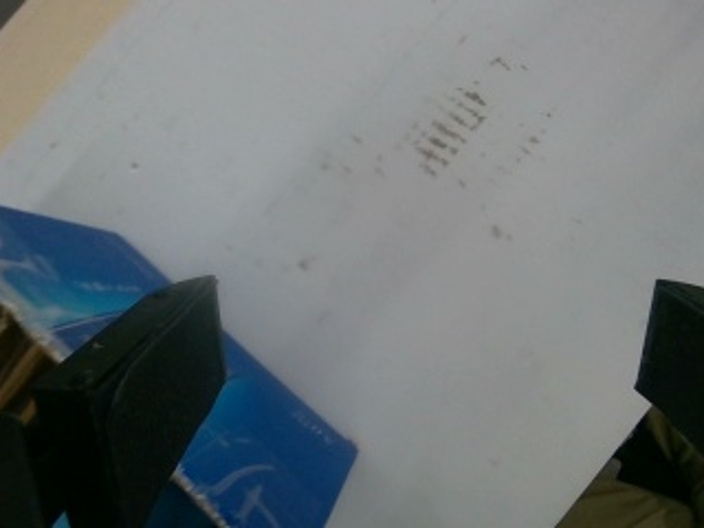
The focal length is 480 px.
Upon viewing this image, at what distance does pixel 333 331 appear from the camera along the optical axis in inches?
13.85

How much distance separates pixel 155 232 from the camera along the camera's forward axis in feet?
1.227

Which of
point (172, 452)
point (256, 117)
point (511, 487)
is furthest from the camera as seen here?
point (256, 117)

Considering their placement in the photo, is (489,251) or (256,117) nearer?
(489,251)

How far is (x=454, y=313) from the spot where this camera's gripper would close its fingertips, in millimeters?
240

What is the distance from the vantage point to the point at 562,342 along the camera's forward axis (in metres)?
0.334

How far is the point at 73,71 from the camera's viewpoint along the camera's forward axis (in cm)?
39.5

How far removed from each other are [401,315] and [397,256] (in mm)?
44

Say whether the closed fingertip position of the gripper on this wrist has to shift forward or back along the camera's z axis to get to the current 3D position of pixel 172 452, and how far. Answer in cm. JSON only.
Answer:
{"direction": "back", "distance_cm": 3.3}

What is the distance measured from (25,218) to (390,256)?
0.225 m

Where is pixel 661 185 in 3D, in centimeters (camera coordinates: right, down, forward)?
(22.8, -5.8, 33.6)

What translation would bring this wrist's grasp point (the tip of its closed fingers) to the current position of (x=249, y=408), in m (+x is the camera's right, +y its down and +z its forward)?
(-0.075, 0.074, 0.163)

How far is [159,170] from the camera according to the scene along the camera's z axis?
37.8cm

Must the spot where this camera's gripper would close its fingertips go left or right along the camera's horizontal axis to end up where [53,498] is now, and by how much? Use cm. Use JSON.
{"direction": "left", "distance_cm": 5.5}

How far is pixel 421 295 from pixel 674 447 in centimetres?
37.7

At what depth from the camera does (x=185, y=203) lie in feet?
1.225

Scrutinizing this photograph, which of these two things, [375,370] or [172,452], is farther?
[375,370]

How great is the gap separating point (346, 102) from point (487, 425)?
262 millimetres

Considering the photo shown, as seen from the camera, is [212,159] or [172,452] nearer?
[172,452]

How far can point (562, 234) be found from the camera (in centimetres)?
34.1

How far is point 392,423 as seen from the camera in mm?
341

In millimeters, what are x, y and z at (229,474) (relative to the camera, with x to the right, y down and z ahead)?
(-51, 89, 205)

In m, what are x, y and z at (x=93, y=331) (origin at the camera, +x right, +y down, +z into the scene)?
(-0.115, 0.030, 0.220)

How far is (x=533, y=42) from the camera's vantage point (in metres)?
0.356

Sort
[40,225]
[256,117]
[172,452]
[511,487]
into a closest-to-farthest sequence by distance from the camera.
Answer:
[172,452]
[40,225]
[511,487]
[256,117]

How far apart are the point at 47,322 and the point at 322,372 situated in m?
0.188

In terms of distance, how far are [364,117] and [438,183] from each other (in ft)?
0.251
